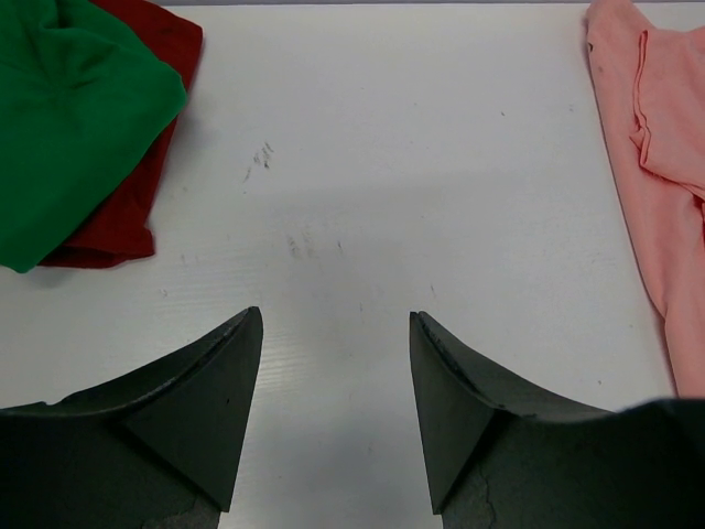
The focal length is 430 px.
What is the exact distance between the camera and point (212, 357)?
99mm

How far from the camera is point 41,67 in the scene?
29.9cm

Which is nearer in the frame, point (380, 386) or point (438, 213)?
point (380, 386)

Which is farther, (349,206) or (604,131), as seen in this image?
(604,131)

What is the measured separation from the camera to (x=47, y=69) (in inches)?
11.79

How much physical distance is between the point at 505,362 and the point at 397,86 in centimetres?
27.6

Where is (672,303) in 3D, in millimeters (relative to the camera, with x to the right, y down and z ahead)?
(292, 33, 387)

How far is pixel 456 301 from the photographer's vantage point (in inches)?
14.35

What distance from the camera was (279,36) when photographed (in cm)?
41.5

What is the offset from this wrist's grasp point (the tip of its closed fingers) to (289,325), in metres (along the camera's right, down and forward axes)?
(-0.042, 0.028, 0.187)

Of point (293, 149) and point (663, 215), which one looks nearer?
point (293, 149)

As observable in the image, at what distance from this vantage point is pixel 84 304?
12.45 inches

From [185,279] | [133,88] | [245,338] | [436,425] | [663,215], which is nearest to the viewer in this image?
[436,425]

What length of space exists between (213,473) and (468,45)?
0.478 metres

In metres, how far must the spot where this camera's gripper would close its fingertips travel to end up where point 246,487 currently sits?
0.212

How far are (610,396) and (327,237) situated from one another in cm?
27.5

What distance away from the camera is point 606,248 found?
1.328ft

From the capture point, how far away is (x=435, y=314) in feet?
1.175

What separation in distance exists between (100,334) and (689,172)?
55.2 cm

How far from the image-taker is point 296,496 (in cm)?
30.1

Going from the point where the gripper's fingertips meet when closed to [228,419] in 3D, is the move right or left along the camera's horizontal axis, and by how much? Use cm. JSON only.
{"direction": "left", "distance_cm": 2.5}

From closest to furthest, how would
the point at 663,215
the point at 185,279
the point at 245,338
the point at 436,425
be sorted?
the point at 436,425 < the point at 245,338 < the point at 185,279 < the point at 663,215

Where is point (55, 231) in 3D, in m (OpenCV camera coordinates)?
(-0.195, -0.023, 0.281)

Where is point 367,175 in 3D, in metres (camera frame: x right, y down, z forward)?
(0.015, -0.082, 0.386)

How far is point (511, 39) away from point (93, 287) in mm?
475

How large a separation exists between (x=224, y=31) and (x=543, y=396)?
1.444 ft

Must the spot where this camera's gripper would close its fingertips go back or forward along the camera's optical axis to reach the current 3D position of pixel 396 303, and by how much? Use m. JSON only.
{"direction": "forward", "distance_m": 0.206}
